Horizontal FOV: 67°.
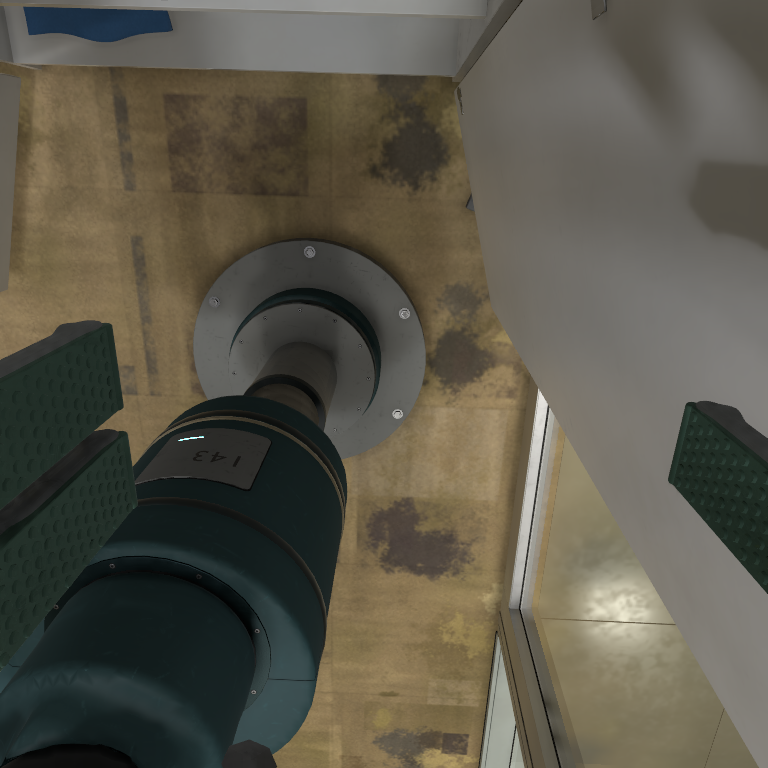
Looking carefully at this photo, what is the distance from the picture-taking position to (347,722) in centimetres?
189.9

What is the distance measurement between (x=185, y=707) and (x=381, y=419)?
1.053 meters

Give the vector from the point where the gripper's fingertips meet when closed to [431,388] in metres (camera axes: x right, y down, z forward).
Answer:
(0.115, -0.003, 1.292)

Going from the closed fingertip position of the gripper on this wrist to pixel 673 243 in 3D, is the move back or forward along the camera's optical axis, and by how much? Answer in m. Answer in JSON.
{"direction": "forward", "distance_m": 0.115}

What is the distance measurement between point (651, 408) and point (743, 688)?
0.533 ft

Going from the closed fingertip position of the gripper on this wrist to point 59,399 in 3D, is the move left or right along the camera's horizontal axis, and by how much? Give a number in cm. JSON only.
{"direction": "left", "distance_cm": 8.3}

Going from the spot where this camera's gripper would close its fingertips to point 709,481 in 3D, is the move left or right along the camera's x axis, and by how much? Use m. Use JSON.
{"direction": "right", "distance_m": 0.082}

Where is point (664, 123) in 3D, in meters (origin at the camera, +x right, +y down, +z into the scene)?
(0.131, -0.122, 0.273)

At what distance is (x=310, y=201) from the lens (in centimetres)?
131.3

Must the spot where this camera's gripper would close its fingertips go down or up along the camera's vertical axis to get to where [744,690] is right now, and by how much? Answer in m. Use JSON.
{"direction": "down", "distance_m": 0.153}

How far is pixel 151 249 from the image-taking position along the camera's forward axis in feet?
4.474

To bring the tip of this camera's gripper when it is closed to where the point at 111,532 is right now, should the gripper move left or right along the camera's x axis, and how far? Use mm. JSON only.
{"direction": "left", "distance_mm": 84}

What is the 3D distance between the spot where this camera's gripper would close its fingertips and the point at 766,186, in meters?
0.157

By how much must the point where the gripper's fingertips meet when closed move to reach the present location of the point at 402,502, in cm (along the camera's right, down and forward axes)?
(4.6, 30.9, 141.6)

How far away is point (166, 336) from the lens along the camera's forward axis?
1.440 meters

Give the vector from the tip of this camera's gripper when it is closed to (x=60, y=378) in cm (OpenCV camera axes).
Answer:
(-8.3, -1.5, -3.3)

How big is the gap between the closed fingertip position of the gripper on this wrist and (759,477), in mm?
92

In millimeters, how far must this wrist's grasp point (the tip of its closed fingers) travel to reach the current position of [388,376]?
1236

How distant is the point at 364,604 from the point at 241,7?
1.505 metres

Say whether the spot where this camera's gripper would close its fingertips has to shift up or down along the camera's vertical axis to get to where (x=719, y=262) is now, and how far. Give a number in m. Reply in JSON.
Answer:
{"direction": "up", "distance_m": 0.066}
